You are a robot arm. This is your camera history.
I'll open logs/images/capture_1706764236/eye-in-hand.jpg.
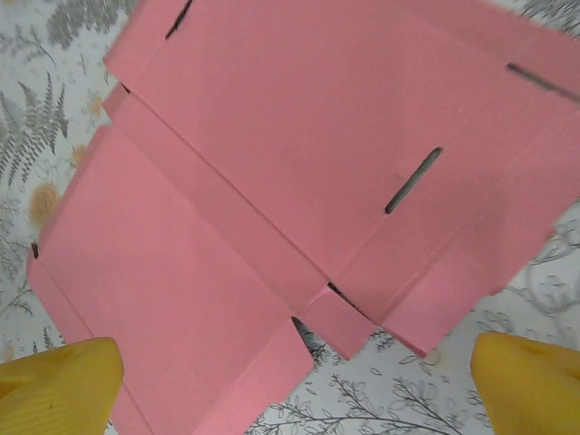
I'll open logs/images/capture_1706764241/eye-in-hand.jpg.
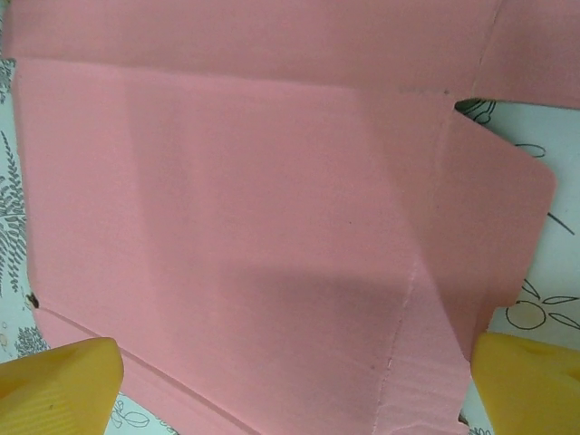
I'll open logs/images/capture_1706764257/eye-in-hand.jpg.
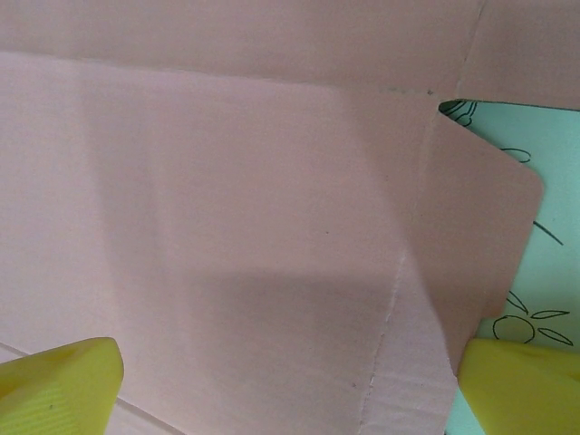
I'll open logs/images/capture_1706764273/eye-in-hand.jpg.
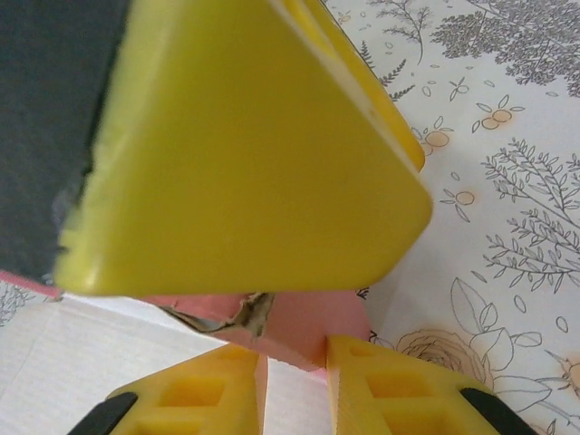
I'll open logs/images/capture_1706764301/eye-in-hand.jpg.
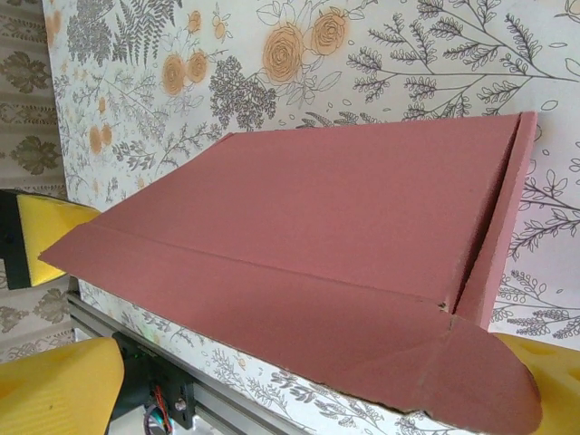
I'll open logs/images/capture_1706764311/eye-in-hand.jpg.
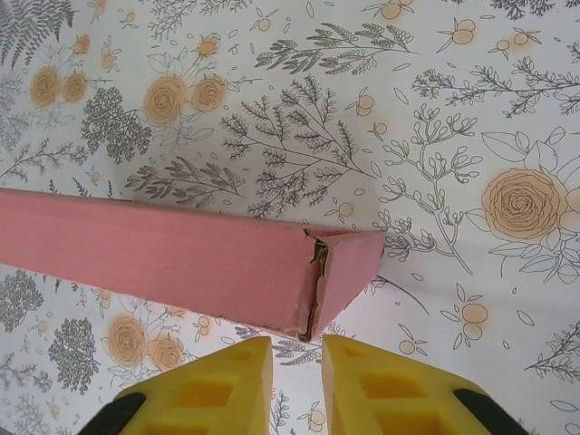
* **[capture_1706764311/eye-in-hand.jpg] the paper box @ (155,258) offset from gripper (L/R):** 4.9 cm left
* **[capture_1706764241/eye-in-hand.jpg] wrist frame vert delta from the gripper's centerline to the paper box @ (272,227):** 1.7 cm up
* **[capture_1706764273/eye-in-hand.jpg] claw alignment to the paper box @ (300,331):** 0.1 cm right, 1.1 cm up
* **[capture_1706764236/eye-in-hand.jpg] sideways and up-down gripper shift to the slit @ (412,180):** 6.0 cm right, 1.3 cm up
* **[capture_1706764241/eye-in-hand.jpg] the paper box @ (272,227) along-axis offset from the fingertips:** 3.9 cm
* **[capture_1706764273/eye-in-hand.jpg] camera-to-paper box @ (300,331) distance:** 8.5 cm
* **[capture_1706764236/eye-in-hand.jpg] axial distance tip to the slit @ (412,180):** 9.9 cm
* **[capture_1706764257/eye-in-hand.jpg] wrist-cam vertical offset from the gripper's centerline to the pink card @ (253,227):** 2.3 cm up
